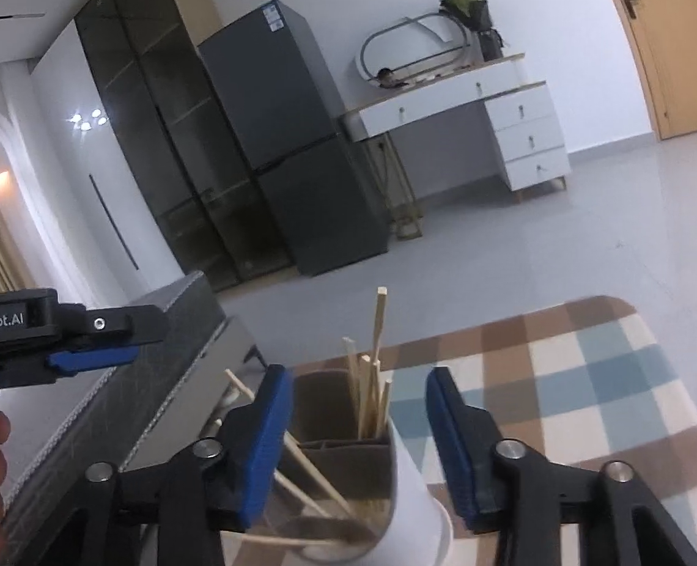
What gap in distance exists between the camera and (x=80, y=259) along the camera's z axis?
2214mm

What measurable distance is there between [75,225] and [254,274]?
4.834ft

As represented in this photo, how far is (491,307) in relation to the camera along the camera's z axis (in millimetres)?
1146

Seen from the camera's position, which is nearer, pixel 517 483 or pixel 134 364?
pixel 517 483

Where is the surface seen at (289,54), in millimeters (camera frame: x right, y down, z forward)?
(-279, -1054, 1492)

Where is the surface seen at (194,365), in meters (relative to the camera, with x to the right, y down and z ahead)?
(-0.458, 0.247, 1.036)

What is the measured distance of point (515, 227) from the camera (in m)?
1.556

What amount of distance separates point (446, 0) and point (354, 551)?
7.216 feet

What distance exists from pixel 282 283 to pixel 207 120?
1015 mm

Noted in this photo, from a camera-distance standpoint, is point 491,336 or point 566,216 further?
point 566,216

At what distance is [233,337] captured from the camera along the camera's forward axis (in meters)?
1.219

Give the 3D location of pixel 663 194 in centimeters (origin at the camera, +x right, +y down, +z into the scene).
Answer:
(140.4, -39.5, 121.2)

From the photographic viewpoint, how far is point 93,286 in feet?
7.504

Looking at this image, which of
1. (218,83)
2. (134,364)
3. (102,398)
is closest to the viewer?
(102,398)

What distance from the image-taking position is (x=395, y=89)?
1952mm

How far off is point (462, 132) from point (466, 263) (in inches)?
39.86

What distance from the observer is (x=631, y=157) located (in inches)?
66.32

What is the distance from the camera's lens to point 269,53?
1.501 metres

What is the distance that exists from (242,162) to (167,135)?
527 mm

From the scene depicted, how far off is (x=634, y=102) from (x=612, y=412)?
2432mm

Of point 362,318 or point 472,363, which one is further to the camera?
point 362,318

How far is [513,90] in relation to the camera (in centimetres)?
146.4

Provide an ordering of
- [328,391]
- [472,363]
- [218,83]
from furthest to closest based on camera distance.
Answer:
[218,83]
[472,363]
[328,391]
